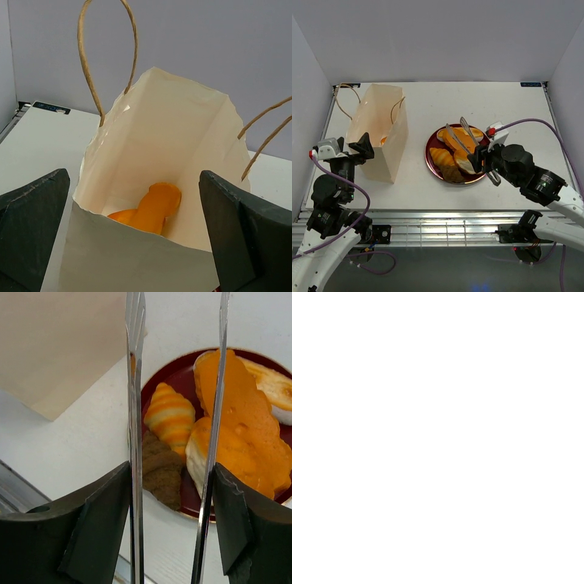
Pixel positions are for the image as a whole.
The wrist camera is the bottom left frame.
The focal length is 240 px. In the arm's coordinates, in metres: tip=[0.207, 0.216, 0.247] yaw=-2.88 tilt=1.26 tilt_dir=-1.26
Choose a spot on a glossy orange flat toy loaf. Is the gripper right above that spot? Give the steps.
Glossy orange flat toy loaf: at (249, 414)
Going straight down, the gripper lands at: (196, 506)
Offset right in the picture ≈ 0.079 m
Offset up in the picture ≈ 0.118 m
Picture right, in the arm's axes = (cos(yaw), sin(yaw)) = (cos(-2.88), sin(-2.88)) = (-0.966, -0.259)
Picture up, in the arm's axes = (-sin(yaw), cos(yaw)) = (0.259, -0.966)
Move = offset right · picture right + offset up · picture up = 0.079 · (-0.966, -0.259) + 0.118 · (0.259, -0.966) = (-0.046, -0.134) m
Target = tip + move = (0.207, 0.216) + (-0.046, -0.134) = (0.161, 0.082) m
Length of the move = √((-0.046)² + (-0.134)²) = 0.142 m
Lined up (within 0.02 m)? 0.142 ≥ 0.02, so no
